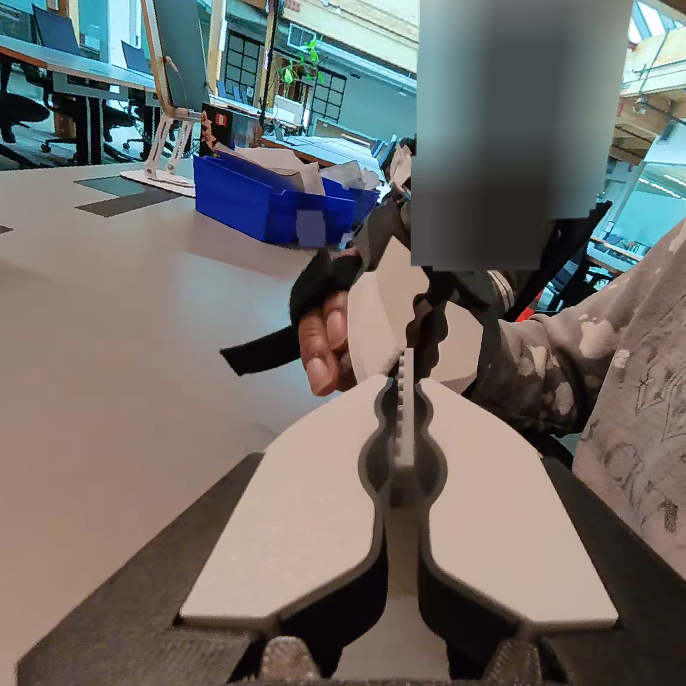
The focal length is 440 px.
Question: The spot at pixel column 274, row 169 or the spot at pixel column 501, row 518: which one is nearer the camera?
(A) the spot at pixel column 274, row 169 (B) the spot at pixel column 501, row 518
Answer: B

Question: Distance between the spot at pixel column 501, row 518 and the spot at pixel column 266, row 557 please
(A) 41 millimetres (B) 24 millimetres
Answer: A

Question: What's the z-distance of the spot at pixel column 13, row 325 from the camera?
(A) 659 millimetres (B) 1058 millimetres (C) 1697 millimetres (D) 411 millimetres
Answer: D

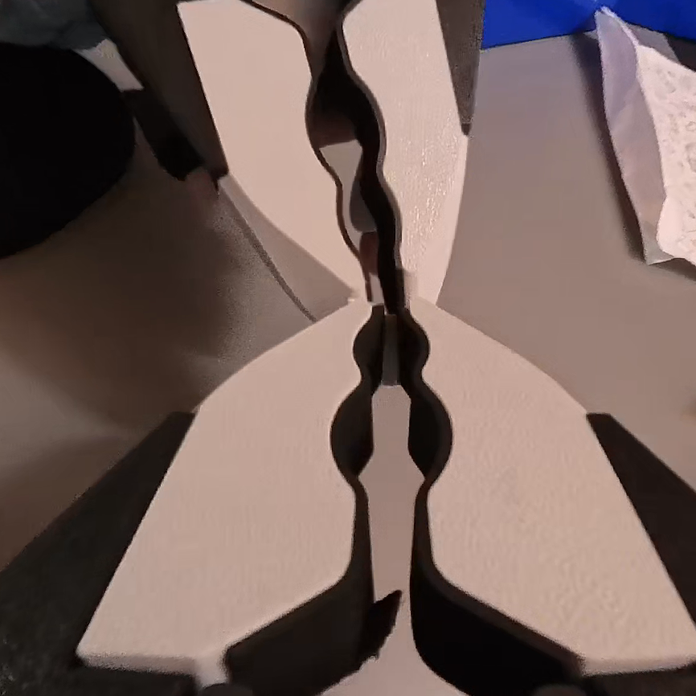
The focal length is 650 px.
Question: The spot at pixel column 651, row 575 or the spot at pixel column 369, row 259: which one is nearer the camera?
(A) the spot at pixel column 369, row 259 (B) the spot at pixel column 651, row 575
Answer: B

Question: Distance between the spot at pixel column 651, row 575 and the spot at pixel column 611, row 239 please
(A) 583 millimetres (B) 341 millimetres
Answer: B

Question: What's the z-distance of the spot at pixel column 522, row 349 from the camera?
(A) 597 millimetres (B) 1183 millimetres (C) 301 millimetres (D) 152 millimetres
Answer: C

